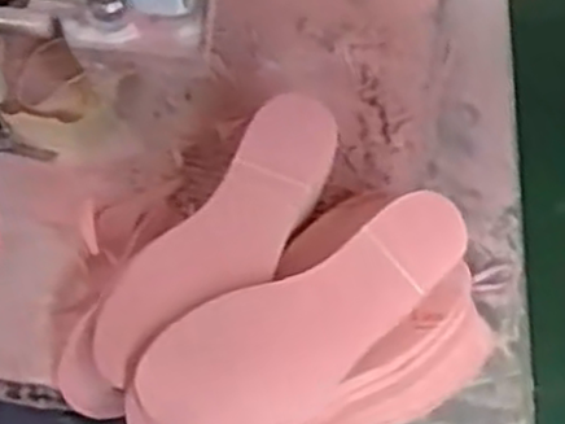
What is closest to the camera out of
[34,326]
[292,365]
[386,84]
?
[292,365]

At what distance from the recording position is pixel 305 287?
55.3cm

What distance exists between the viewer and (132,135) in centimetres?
68.1

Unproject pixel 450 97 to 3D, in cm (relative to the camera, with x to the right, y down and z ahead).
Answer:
(12.4, -8.4, 71.0)

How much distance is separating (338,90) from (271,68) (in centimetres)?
5.1

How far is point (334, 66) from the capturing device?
2.291 ft

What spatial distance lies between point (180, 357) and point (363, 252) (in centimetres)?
12.0

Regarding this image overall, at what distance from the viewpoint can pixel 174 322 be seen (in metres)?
0.540

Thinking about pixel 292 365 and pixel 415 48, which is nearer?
pixel 292 365

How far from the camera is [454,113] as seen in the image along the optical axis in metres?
0.707

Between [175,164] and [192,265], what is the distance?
0.412ft

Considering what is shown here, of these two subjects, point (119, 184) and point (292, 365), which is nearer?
point (292, 365)

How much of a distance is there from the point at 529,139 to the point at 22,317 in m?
0.392

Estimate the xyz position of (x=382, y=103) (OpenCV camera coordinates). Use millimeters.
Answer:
(71, -77, 682)

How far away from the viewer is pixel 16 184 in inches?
26.12

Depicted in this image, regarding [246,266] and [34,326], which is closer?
[246,266]

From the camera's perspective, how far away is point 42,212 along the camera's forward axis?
65.8 cm

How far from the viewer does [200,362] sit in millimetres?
537

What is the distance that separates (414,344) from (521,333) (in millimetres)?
117

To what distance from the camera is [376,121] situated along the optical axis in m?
0.682

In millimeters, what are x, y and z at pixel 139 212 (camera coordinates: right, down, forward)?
(-97, 0, 656)

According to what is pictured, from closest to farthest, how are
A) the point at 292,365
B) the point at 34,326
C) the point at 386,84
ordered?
1. the point at 292,365
2. the point at 34,326
3. the point at 386,84

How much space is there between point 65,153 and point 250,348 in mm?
214
